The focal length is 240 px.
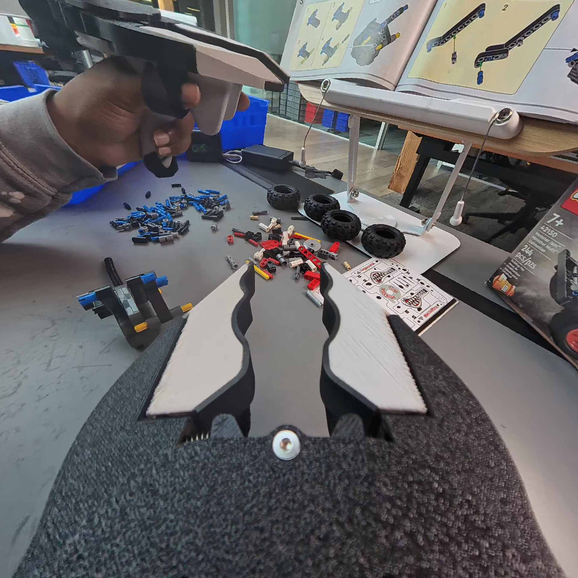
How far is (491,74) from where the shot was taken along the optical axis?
0.21 m

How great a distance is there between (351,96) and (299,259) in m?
0.19

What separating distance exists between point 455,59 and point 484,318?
25.3cm

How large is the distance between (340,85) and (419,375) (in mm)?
333

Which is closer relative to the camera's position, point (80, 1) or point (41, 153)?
point (80, 1)

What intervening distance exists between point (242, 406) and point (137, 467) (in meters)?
0.03

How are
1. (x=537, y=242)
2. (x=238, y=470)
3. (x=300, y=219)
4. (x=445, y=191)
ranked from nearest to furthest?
(x=238, y=470)
(x=537, y=242)
(x=445, y=191)
(x=300, y=219)

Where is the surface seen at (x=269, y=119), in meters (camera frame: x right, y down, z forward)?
(-0.364, -3.236, 4.618)

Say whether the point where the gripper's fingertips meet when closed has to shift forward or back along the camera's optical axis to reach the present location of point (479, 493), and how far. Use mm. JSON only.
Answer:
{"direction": "back", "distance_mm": 104}

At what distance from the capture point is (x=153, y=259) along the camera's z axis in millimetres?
285

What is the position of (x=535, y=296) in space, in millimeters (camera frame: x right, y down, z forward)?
(250, 7, 246)

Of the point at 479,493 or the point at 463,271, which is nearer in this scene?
the point at 479,493

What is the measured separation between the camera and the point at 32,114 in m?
0.20

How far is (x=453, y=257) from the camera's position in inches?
13.56

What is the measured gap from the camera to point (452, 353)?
223 mm

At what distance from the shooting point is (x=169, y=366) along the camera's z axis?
0.240ft

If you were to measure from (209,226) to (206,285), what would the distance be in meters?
0.12

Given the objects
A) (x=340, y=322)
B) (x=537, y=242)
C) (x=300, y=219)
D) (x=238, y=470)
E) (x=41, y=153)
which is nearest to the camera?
(x=238, y=470)

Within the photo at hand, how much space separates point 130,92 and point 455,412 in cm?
29.0

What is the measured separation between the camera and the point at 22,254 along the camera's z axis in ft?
0.89

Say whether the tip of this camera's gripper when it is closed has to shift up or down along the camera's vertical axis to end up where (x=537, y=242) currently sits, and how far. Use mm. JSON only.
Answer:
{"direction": "up", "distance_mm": 33}

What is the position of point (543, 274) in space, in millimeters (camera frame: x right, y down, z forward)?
(251, -14, 239)

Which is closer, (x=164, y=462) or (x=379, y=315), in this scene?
(x=164, y=462)

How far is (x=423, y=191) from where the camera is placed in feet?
8.16

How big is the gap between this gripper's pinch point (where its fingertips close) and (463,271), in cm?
28.5

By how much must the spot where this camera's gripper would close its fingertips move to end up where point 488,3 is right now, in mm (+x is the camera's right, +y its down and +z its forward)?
(170, -230, 55)

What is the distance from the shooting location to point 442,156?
1361mm
